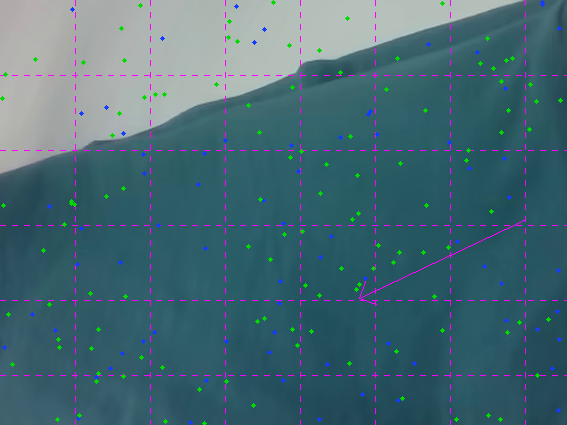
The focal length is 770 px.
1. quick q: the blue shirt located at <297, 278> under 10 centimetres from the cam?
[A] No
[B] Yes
[A] No
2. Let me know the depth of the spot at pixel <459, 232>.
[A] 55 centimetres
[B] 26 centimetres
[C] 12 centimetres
[B] 26 centimetres
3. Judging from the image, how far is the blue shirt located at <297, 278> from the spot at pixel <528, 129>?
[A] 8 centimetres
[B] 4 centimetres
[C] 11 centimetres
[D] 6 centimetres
[C] 11 centimetres
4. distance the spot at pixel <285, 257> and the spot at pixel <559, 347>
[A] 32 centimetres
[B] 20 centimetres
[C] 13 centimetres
[C] 13 centimetres
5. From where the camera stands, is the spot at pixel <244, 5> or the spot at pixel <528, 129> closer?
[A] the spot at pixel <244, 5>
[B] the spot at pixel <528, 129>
[B] the spot at pixel <528, 129>
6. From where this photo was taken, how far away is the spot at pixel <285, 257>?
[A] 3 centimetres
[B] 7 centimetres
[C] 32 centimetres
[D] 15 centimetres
[C] 32 centimetres
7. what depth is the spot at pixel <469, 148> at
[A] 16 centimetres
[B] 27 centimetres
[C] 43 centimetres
[B] 27 centimetres
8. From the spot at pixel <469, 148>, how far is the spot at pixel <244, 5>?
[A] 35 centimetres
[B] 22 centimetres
[B] 22 centimetres
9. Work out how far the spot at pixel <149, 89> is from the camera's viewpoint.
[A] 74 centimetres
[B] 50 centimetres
[B] 50 centimetres
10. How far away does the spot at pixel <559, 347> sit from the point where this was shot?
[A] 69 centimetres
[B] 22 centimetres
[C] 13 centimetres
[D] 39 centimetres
[B] 22 centimetres
